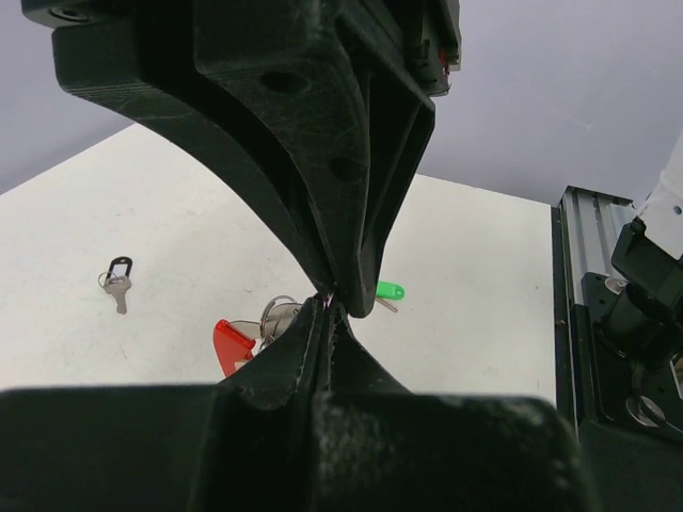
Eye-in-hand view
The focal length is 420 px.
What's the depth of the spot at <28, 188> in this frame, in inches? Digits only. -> 22.2
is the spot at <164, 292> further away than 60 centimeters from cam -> no
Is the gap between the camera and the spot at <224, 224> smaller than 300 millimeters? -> no
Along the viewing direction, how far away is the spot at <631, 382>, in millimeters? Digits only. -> 379
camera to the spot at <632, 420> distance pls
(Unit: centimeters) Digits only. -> 35.1
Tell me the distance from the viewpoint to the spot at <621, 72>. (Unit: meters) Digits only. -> 0.534
